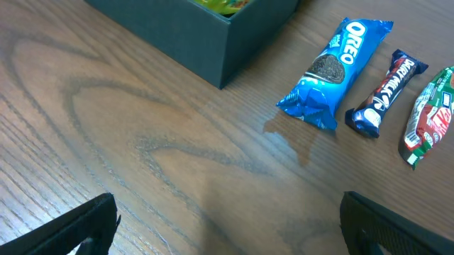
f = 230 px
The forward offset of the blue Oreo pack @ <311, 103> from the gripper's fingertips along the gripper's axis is 5 in.
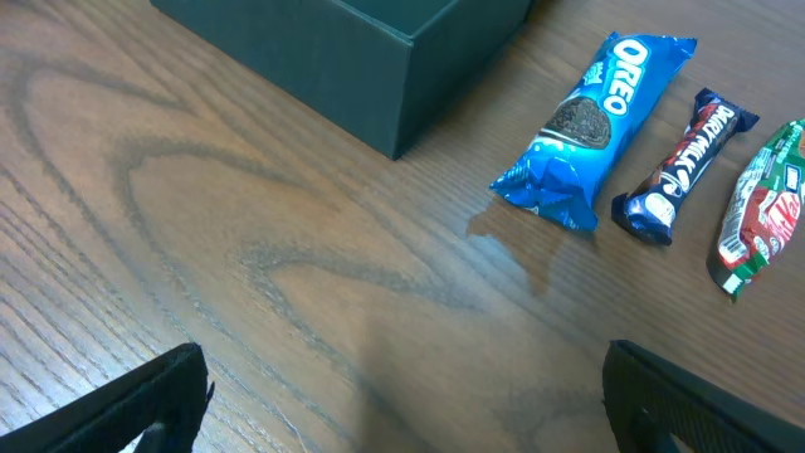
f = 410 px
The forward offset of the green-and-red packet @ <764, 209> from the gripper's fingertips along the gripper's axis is 5 in.
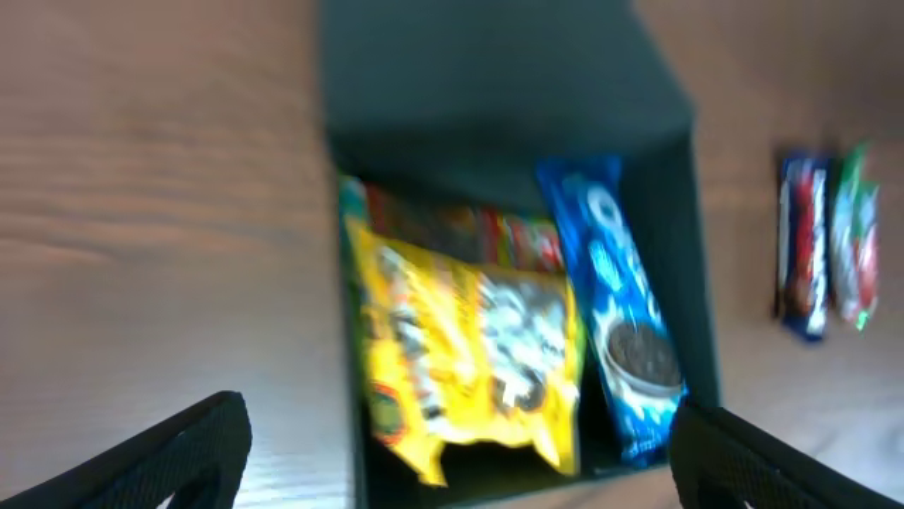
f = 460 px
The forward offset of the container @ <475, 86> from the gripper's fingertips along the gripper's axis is 7 in.
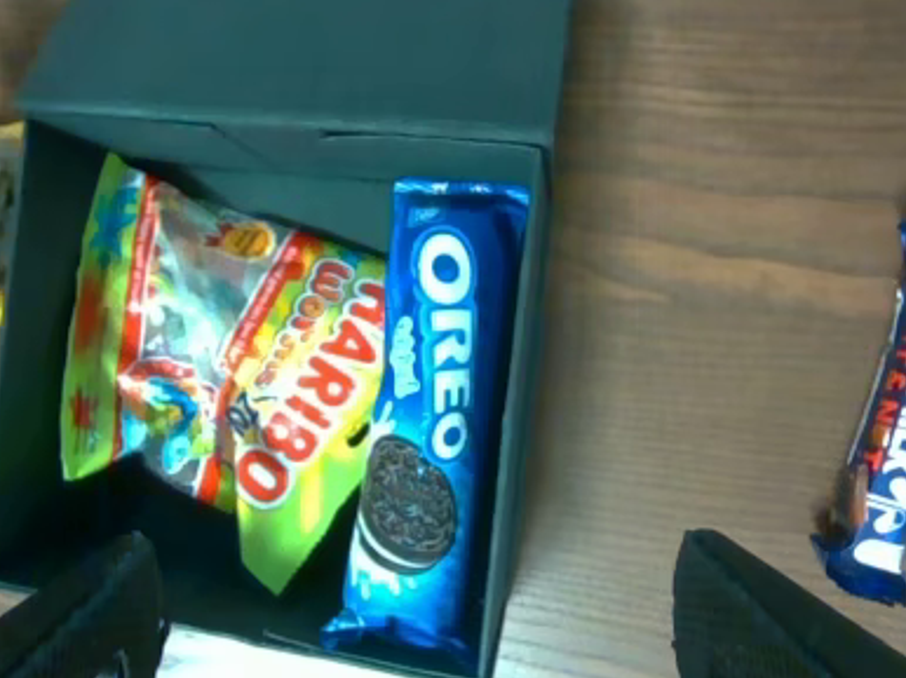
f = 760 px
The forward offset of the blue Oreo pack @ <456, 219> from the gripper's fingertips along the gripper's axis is 8 in.
